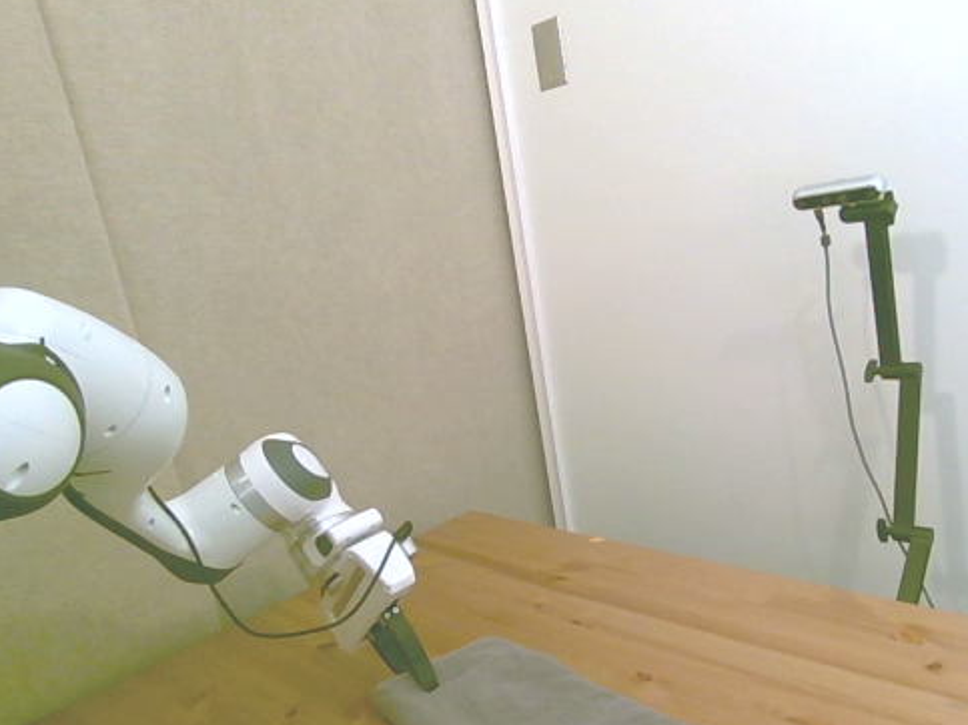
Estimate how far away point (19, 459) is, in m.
0.454
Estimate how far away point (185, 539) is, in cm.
80.2
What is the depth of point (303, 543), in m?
0.895
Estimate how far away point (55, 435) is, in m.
0.476
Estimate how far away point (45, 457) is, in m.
0.470
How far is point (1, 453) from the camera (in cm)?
44.5
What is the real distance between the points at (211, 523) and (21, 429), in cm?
37.9
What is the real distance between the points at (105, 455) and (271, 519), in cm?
23.1
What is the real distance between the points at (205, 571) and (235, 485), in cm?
9.7
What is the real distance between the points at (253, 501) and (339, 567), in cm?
12.2
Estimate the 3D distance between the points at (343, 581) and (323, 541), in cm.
6.2
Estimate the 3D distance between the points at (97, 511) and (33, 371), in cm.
26.1
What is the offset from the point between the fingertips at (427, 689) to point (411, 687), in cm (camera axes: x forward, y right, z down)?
0.6, -1.9, 0.0
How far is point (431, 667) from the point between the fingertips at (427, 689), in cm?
2.9
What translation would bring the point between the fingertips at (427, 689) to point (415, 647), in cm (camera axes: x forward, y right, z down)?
-0.9, -1.1, -5.0
